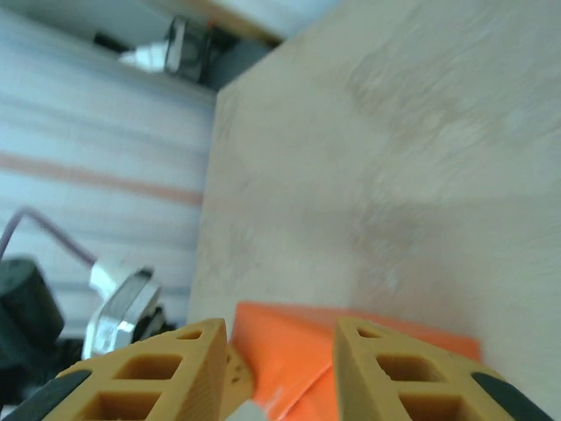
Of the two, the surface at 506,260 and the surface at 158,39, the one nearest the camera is the surface at 506,260.
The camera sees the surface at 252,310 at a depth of 29.1 centimetres.
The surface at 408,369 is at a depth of 7.3 centimetres.
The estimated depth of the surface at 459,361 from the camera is 6.7 centimetres.
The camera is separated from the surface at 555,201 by 25.6 centimetres.
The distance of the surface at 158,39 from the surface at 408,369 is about 366.5 centimetres.
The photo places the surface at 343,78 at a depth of 47.8 centimetres.
